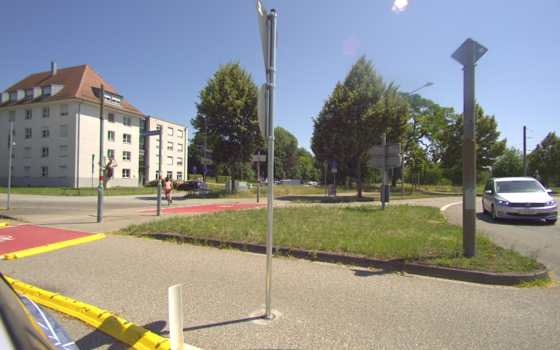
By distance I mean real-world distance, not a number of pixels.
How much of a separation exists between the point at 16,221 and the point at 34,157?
133 feet

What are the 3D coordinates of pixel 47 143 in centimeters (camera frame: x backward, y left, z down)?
(-4044, 3174, -407)

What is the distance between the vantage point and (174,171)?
5699 cm

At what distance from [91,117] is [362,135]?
37173mm

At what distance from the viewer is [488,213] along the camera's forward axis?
11902mm

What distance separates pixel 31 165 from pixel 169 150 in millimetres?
20429

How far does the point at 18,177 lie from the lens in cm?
4238

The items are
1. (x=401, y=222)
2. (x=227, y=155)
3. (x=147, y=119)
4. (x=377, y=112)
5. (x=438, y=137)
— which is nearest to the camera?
(x=401, y=222)

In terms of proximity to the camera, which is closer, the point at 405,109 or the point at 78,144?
the point at 405,109

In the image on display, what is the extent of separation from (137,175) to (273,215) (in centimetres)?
4371

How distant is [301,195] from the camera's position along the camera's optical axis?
2967 cm

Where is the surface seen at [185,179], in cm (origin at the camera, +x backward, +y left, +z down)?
(-5986, 1867, 106)

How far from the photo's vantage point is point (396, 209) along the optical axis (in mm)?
12238

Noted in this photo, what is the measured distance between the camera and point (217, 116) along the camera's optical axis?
23.9 m

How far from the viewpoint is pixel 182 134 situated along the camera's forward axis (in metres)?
59.3

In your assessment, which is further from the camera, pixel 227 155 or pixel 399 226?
pixel 227 155

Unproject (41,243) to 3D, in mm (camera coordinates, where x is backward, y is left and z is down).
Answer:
(-6650, 5342, 1536)

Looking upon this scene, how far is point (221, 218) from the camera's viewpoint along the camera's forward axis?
32.6 feet

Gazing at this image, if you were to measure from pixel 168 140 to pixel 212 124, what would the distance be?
33718 millimetres

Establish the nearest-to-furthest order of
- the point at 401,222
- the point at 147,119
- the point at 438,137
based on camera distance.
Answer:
the point at 401,222, the point at 438,137, the point at 147,119

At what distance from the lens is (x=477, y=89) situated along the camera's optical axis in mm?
5046

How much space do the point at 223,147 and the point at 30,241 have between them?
19968 mm

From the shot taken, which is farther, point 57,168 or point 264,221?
point 57,168
